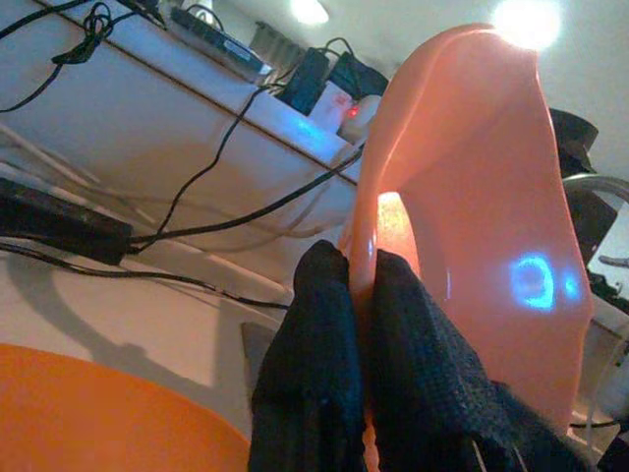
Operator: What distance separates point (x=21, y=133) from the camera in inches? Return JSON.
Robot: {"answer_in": 16.1}
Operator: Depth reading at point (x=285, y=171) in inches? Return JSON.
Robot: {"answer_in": 18.9}
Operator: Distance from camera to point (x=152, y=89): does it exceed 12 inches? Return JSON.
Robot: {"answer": true}
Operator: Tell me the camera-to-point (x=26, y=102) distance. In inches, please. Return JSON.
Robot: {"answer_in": 15.8}
